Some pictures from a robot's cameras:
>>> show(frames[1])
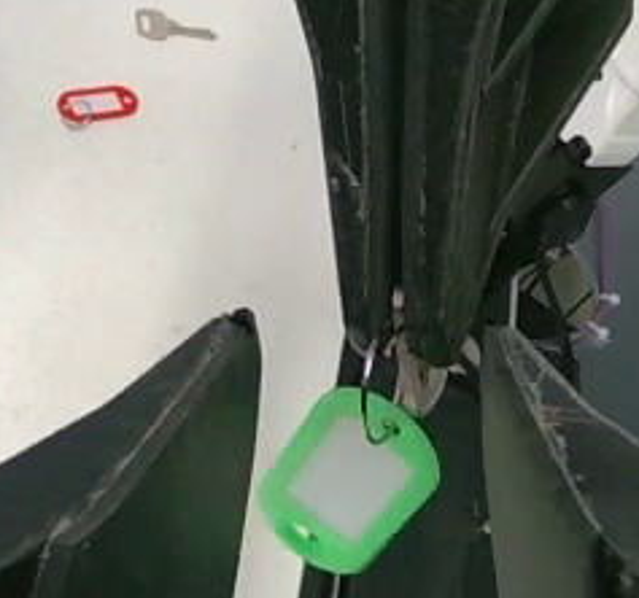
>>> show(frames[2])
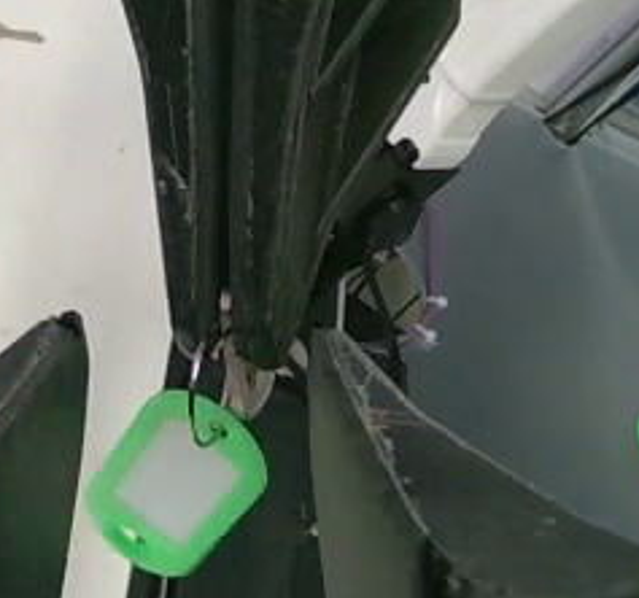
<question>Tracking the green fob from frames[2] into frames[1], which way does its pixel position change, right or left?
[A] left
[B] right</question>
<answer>[B] right</answer>
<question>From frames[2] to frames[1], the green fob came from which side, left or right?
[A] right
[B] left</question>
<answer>[B] left</answer>
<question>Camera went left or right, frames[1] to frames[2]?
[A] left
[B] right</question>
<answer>[B] right</answer>
